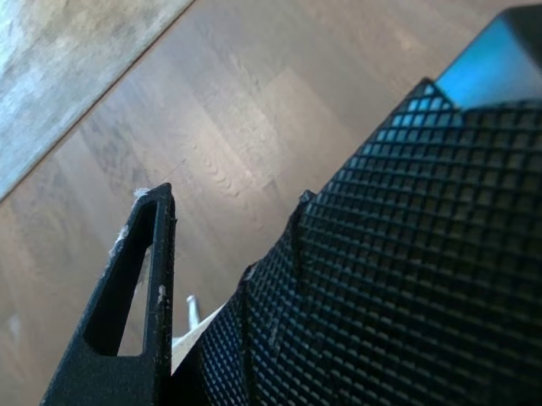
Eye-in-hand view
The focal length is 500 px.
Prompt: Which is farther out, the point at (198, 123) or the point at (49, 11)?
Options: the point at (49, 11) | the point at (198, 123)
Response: the point at (49, 11)

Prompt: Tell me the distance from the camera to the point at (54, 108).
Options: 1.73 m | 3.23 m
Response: 1.73 m

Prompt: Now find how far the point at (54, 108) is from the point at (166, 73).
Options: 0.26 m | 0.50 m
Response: 0.50 m

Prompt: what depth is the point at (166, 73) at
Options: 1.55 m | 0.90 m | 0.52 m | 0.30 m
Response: 1.55 m

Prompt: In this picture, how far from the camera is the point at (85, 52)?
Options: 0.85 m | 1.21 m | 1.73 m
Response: 1.73 m

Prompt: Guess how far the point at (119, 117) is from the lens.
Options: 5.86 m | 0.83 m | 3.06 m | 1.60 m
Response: 1.60 m

